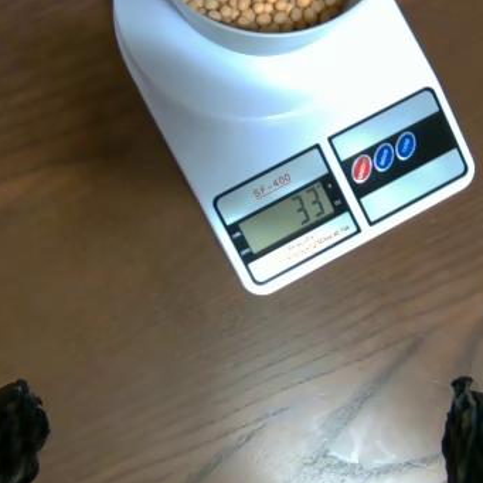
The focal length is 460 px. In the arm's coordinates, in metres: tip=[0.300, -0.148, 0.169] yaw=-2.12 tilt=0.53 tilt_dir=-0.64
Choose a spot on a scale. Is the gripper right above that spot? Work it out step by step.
Scale: at (401, 84)
Where the gripper would land: (230, 332)
Gap right in the image: about 0.094 m
Gap up in the image: about 0.141 m
Image right, in the arm's axes = (cos(yaw), sin(yaw)) = (cos(-2.12), sin(-2.12)) = (-0.522, -0.853)
Image up, in the arm's axes = (-sin(yaw), cos(yaw)) = (0.853, -0.522)
Move = gap right * image right + gap up * image up = 0.094 * (-0.522, -0.853) + 0.141 * (0.853, -0.522) = (0.071, -0.154) m
Goal = tip + move = (0.300, -0.148) + (0.071, -0.154) = (0.371, -0.302) m
Distance to move = sqrt(0.071^2 + (-0.154)^2) = 0.170 m
Lined up (within 0.02 m)? 0.170 >= 0.02, so no
